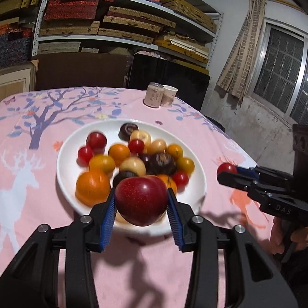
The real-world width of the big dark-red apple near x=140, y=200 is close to 3.8 centimetres.
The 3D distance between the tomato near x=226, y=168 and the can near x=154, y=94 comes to 42.6 centimetres.
